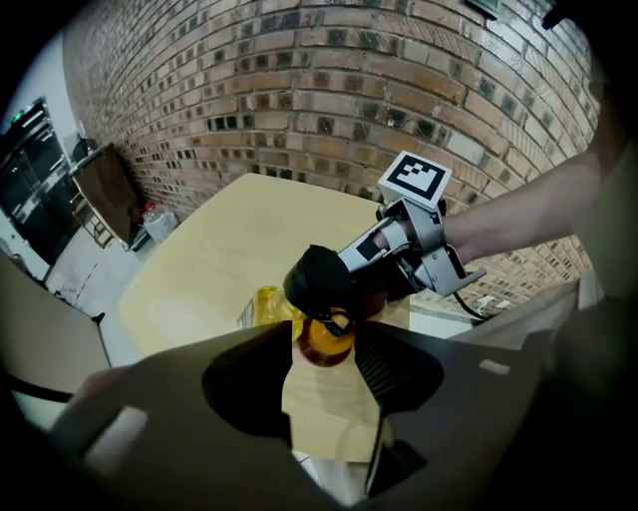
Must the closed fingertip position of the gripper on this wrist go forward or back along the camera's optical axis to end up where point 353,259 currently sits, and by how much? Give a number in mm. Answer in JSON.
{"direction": "forward", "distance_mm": 46}

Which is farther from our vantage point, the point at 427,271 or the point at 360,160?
the point at 360,160

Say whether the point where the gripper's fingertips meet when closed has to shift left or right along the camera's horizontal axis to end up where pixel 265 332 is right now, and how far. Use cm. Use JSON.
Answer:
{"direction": "left", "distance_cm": 3.6}

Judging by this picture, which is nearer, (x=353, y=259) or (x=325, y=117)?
(x=353, y=259)

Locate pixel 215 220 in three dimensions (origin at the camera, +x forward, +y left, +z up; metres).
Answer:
(0.350, 0.282, 0.082)

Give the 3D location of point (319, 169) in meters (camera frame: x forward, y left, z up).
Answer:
(0.452, 0.005, 0.264)

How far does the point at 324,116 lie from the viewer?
0.325m

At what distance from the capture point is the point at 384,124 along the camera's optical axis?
0.300 metres

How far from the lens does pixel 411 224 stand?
5.25 inches

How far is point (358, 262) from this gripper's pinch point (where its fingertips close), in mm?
67

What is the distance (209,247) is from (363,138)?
47.7cm

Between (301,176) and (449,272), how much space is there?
50.1 centimetres

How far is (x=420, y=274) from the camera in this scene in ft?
0.458

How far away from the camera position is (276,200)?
42.3 cm

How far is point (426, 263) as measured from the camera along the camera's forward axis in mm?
134

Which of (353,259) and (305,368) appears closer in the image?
(353,259)

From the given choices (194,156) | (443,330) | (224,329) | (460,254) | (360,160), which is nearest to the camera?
(460,254)

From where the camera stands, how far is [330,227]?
1.221 ft

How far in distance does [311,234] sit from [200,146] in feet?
2.145

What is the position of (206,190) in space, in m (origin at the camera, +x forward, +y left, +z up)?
(0.662, 0.616, 0.327)

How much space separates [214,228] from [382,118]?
509 millimetres

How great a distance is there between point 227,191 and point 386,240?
1.688ft

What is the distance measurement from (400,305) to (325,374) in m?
0.180

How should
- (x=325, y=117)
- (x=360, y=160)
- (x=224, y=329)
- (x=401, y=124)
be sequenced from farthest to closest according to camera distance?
(x=360, y=160)
(x=325, y=117)
(x=401, y=124)
(x=224, y=329)

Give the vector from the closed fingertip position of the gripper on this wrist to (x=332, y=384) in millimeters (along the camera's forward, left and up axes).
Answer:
(63, -8, -140)

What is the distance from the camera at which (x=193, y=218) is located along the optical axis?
0.348 m

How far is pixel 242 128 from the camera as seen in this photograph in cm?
38.9
